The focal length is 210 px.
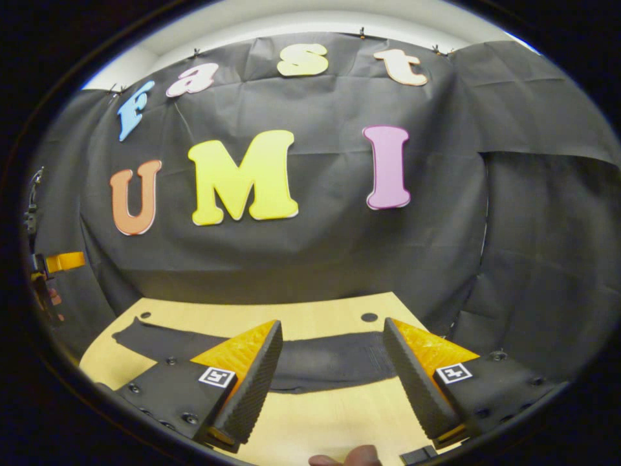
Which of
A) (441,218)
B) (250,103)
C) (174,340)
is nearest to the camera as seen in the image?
(174,340)

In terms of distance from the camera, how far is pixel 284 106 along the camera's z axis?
54.9cm

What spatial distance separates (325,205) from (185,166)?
0.48m

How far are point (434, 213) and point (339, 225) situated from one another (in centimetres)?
35.7

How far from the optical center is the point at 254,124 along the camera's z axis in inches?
21.56

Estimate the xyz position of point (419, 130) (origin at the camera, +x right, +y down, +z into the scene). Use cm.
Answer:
(37.0, -41.5, 57.0)

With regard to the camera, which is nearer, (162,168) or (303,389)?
(303,389)

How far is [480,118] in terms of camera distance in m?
0.51

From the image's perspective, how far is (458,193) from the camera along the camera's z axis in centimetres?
61.7

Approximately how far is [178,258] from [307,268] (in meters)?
0.45

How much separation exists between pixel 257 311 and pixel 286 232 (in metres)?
0.33

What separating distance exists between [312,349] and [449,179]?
0.77m

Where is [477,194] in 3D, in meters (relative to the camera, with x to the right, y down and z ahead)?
(0.636, -0.178, 0.597)

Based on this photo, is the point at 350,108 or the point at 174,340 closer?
the point at 174,340

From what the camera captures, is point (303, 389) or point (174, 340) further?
point (174, 340)

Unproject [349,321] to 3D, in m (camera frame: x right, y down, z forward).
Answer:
(0.112, 0.303, 0.560)

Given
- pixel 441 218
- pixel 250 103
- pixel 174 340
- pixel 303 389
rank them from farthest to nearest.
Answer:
pixel 441 218
pixel 250 103
pixel 174 340
pixel 303 389

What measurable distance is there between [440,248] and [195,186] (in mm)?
884

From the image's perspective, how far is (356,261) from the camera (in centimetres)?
65.9

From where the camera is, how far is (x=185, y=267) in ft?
2.01

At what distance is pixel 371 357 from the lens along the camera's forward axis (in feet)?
1.26

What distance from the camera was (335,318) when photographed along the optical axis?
1.917ft

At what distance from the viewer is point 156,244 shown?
0.59m
